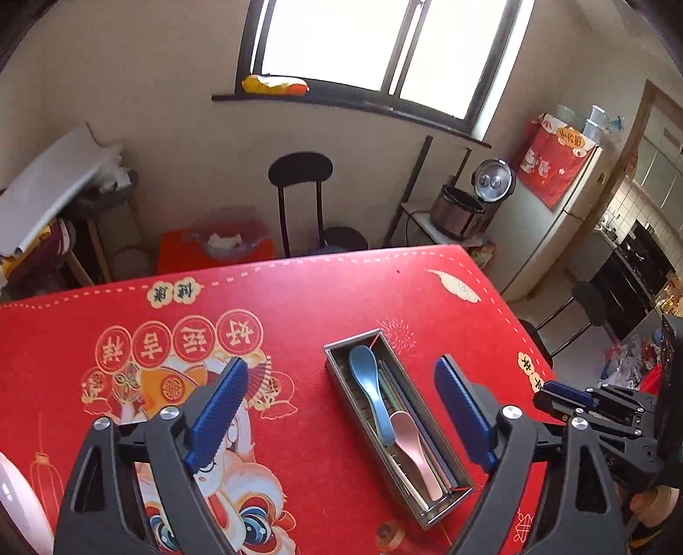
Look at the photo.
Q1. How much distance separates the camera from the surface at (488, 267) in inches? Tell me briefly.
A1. 72.0 inches.

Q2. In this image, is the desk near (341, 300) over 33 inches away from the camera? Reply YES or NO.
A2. NO

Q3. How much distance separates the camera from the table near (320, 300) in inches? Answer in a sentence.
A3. I'd estimate 18.2 inches.

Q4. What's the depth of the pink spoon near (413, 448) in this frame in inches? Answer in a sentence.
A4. It's about 11.8 inches away.

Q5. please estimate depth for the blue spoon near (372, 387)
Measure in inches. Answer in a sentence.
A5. It's 13.6 inches away.

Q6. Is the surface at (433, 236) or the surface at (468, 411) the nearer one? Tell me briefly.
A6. The surface at (468, 411), by the look of it.

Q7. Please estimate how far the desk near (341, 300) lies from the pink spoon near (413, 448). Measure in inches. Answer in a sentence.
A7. I'd say 10.9 inches.

